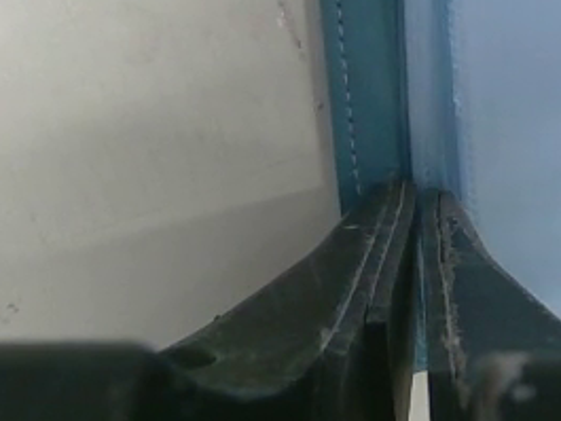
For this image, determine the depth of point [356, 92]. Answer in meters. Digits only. 0.140
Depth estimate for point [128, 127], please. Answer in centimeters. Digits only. 14.0
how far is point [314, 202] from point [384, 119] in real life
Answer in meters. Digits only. 0.021
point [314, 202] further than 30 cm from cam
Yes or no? no
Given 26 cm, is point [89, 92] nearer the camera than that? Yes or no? yes
